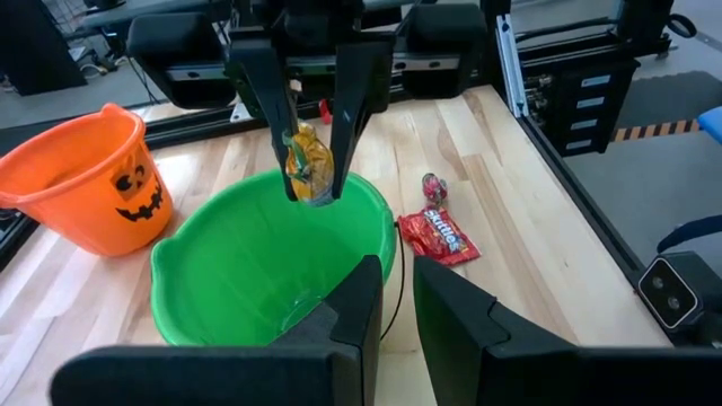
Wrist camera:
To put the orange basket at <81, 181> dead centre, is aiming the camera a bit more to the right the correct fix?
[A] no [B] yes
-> [A] no
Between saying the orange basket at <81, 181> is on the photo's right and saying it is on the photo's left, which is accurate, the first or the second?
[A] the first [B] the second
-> [B] the second
